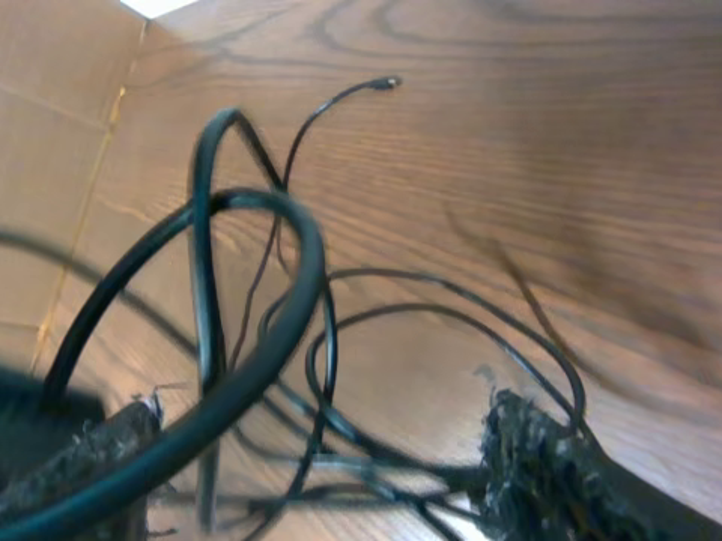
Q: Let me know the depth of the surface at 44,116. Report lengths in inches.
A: 30.3 inches
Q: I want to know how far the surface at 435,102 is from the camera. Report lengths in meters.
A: 0.388 meters
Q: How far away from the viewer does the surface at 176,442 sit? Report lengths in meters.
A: 0.073 meters
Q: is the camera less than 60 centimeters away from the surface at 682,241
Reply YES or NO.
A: YES
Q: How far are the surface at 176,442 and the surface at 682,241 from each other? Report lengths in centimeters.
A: 27.7 centimeters
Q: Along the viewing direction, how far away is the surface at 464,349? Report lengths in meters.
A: 0.329 meters
